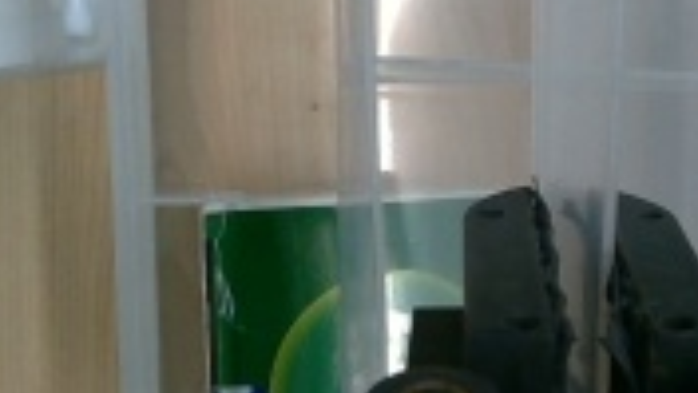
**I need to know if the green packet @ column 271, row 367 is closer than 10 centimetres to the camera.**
No.

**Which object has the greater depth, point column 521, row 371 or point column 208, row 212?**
Point column 208, row 212.

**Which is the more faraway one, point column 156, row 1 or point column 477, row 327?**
Point column 156, row 1.

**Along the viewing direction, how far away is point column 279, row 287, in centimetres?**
18.7 centimetres.

